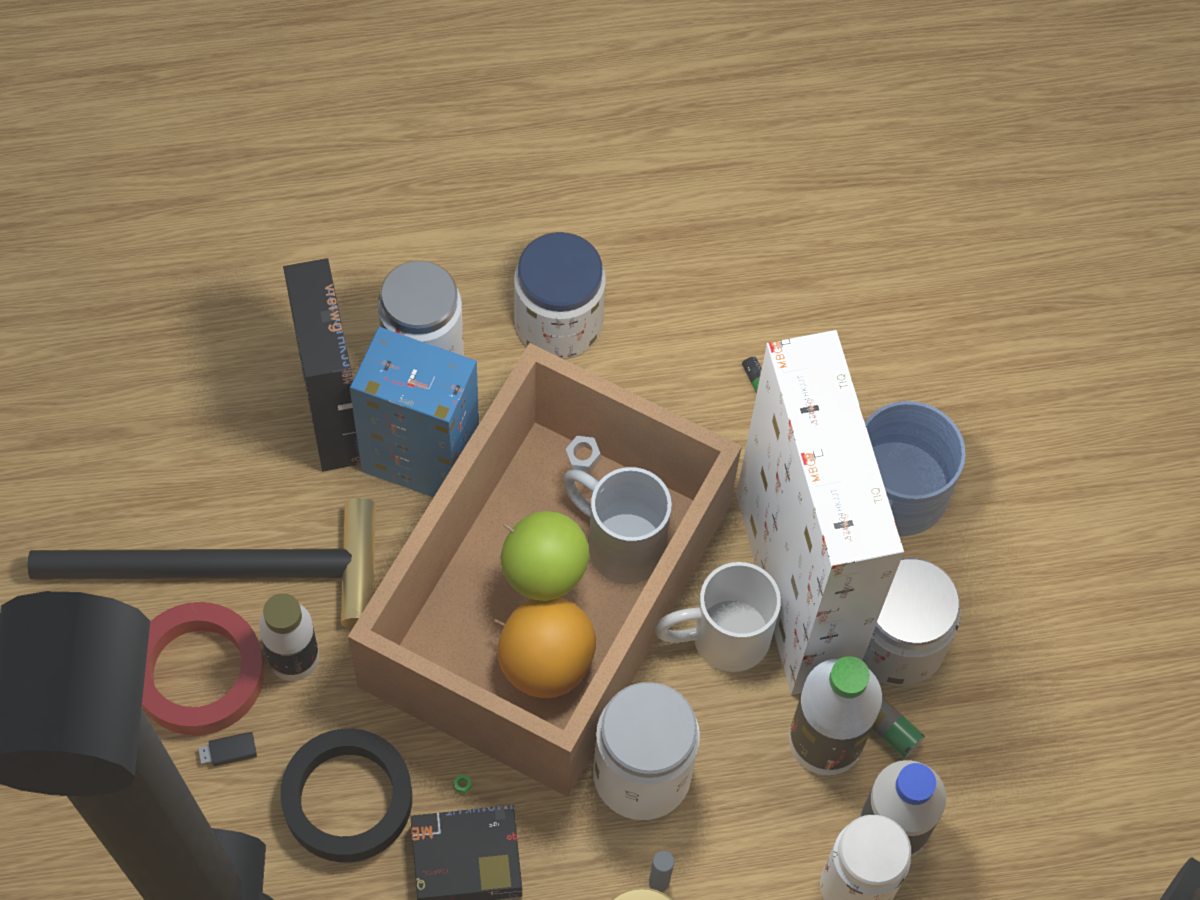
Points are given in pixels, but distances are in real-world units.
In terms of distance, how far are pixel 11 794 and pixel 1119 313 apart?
106.2cm

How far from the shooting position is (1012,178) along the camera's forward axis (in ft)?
7.163

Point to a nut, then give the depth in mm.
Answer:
(581, 444), 1955 mm

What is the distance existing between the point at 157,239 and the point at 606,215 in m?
0.412

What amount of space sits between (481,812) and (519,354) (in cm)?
43.4

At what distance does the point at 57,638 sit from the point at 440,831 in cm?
68.0

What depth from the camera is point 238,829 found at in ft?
6.212

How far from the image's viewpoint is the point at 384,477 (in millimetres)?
2024

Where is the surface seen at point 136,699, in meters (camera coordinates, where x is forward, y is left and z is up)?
(1.263, 0.252, -0.135)

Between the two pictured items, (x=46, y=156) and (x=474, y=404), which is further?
(x=46, y=156)

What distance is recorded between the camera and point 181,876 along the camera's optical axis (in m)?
1.509

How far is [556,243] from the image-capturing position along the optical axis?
2022 mm

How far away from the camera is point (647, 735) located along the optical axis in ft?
5.935

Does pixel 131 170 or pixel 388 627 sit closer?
pixel 388 627

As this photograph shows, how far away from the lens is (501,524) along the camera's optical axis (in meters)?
2.013

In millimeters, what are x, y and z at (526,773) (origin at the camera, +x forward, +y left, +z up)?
(1915, 61, -266)

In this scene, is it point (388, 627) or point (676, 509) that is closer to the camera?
point (388, 627)

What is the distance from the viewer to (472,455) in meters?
1.911

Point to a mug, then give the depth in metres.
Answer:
(624, 515), 2.016 metres
